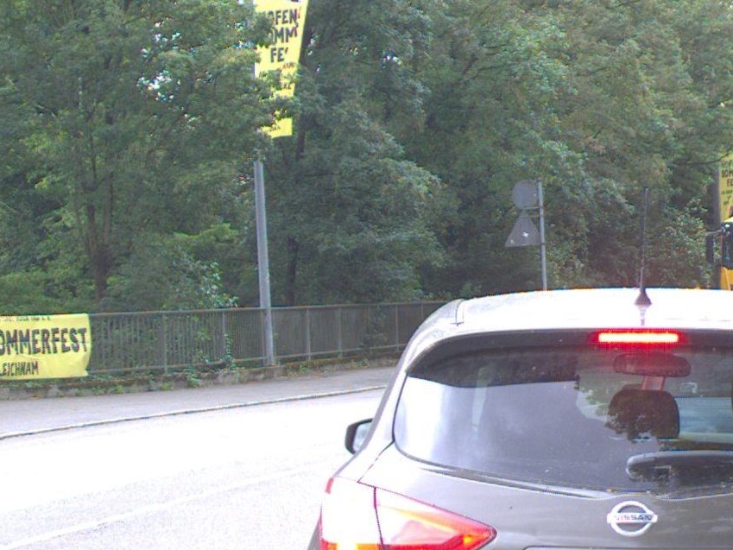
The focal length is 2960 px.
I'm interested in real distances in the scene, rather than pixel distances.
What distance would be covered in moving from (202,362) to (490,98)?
16.8 metres

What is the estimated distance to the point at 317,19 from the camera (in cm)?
5056

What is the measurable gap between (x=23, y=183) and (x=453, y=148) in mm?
10896

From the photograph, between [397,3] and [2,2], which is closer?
[2,2]

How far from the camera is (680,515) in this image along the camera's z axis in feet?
22.9

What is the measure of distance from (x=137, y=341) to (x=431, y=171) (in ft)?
37.4

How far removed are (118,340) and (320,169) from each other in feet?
43.3

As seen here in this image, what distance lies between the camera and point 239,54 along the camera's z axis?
46611 millimetres

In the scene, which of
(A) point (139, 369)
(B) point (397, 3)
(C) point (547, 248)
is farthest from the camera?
(C) point (547, 248)

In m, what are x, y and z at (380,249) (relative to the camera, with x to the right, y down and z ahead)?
(0.27, -0.48, 56.63)

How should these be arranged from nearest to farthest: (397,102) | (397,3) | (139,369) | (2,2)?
(139,369) → (2,2) → (397,3) → (397,102)

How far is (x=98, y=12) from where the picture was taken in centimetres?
4831

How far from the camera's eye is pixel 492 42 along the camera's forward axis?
61020mm

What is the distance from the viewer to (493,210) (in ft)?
226

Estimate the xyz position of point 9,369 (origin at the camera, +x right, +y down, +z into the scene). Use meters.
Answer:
(-5.08, 1.34, 42.44)

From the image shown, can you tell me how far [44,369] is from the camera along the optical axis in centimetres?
4303

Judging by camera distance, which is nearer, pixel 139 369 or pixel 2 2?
pixel 139 369

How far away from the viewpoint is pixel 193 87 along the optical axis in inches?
1837

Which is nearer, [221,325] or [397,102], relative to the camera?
[221,325]

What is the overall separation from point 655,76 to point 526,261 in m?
5.63

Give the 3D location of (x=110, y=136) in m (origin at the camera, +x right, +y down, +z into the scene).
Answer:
(-4.17, -2.24, 48.70)

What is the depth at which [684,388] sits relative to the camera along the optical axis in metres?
7.11

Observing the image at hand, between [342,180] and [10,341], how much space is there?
55.7 feet
